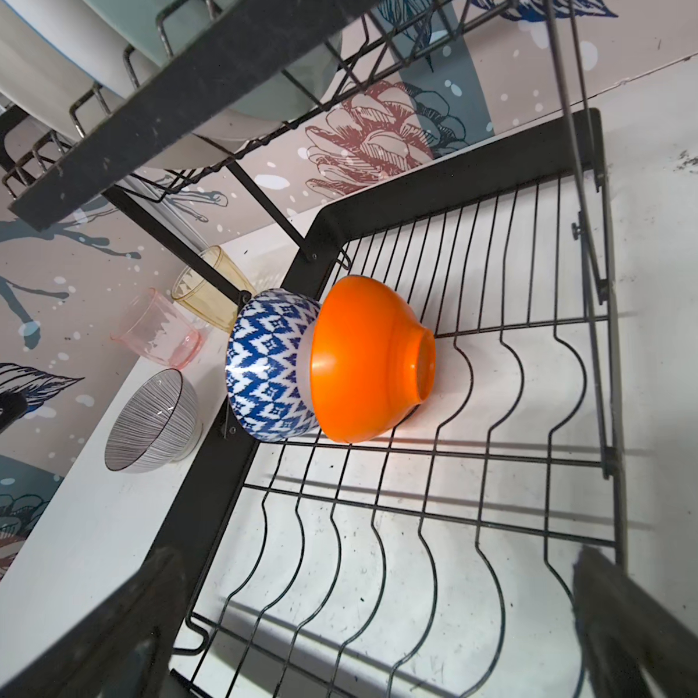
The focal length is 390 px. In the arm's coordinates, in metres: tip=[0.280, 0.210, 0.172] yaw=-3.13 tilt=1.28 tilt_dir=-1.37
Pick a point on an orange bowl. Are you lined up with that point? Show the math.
Orange bowl: at (373, 355)
Going straight down, the gripper lands at: (539, 651)
Offset right in the image ≈ -0.038 m
Offset up in the image ≈ 0.127 m
Image right, in the arm's axes = (cos(yaw), sin(yaw)) = (cos(-3.13), sin(-3.13)) = (-1.000, -0.012)
Image up, in the arm's axes = (-sin(yaw), cos(yaw)) = (0.012, -1.000)
Move = offset right × image right + offset up × image up = -0.038 × (-1.000, -0.012) + 0.127 × (0.012, -1.000) = (0.040, -0.127) m
New position = tip + move = (0.280, 0.210) + (0.040, -0.127) = (0.320, 0.083) m
Distance to move = √(0.040² + (-0.127)²) = 0.133 m
Lined up (within 0.02 m)? 0.133 ≥ 0.02, so no
